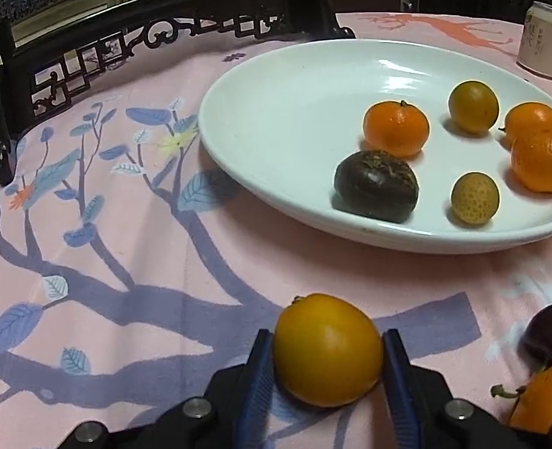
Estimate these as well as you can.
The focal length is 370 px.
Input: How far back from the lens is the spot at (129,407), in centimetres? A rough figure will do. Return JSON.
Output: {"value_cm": 12}
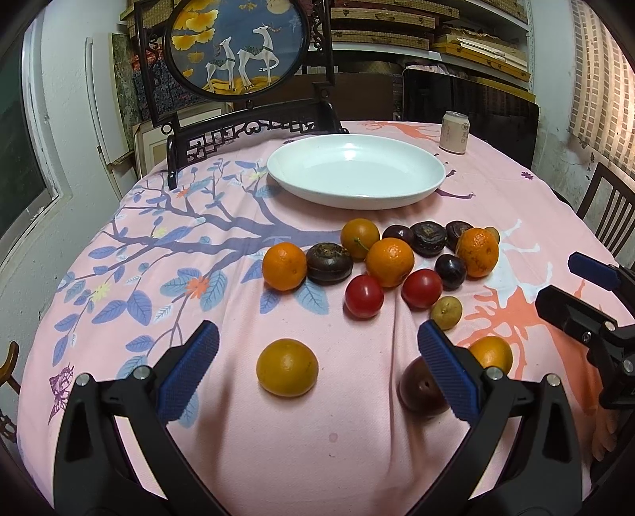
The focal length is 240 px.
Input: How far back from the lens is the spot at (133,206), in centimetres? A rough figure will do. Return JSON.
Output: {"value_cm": 34}
